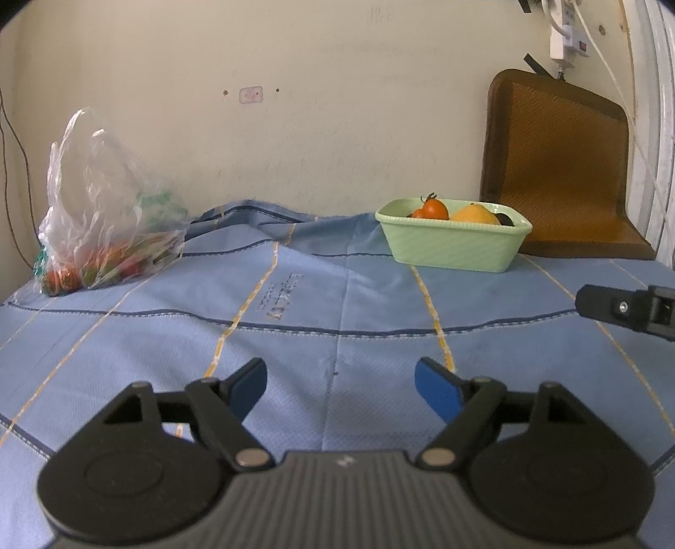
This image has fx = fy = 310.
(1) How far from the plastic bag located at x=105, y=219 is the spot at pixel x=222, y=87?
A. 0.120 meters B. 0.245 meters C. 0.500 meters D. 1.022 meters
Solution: B
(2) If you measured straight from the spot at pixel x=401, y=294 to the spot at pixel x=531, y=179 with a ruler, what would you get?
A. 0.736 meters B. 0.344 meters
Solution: B
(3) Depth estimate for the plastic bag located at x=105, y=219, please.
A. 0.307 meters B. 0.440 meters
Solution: A
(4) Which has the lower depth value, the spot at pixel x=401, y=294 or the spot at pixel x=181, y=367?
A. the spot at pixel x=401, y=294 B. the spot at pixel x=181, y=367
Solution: B
